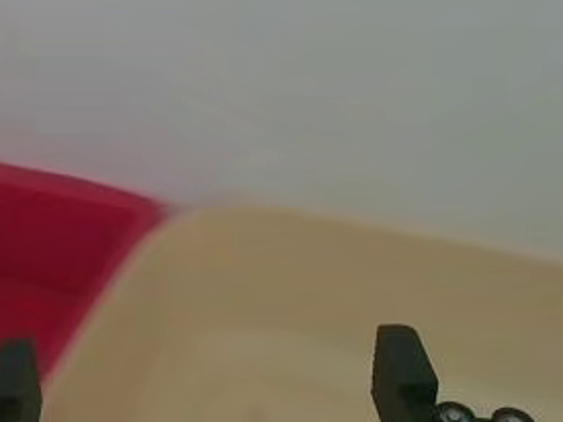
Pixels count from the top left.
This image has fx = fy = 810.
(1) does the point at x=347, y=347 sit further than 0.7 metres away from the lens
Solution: no
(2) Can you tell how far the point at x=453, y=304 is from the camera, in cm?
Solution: about 33.1 centimetres
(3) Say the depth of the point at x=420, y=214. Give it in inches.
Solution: about 14.0 inches
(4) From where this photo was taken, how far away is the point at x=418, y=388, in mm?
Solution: about 162 millimetres
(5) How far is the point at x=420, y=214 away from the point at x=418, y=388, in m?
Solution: about 0.200 metres
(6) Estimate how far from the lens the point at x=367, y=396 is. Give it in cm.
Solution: about 34.7 centimetres
